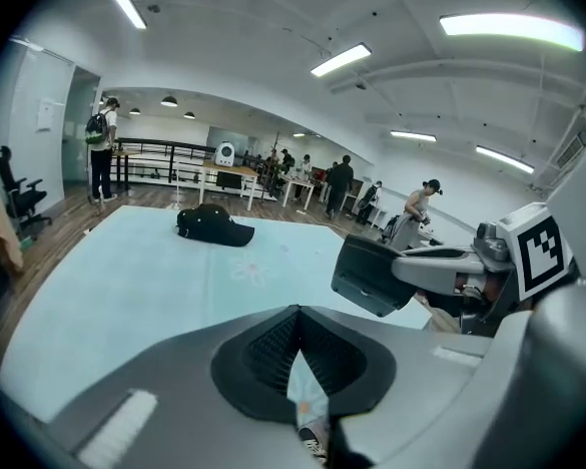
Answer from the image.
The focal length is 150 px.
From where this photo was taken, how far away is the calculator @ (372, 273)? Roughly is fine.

0.2 m

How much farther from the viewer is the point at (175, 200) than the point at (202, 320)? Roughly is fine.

2.0 m

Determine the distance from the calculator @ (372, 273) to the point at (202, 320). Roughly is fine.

0.3 m

